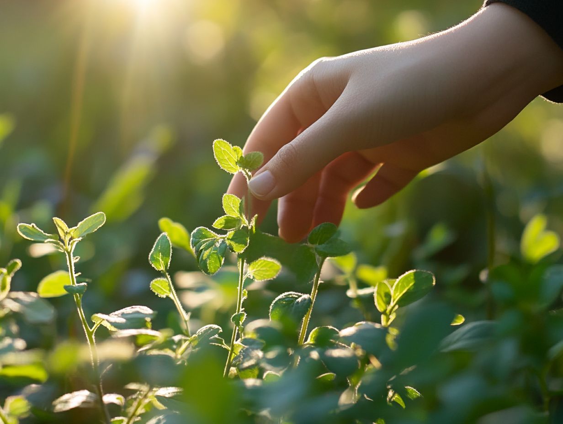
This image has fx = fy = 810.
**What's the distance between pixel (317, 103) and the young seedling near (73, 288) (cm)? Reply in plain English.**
Between pixel (317, 103) and the young seedling near (73, 288), the distance is 32.9 centimeters.

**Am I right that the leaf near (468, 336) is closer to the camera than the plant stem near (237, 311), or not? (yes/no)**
yes

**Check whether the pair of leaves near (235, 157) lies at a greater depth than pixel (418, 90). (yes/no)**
no

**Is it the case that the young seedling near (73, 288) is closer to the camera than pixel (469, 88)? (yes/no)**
yes

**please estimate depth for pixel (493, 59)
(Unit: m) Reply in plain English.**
Seen from the camera, pixel (493, 59) lies at a depth of 0.575 meters.

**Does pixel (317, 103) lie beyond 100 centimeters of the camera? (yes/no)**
no

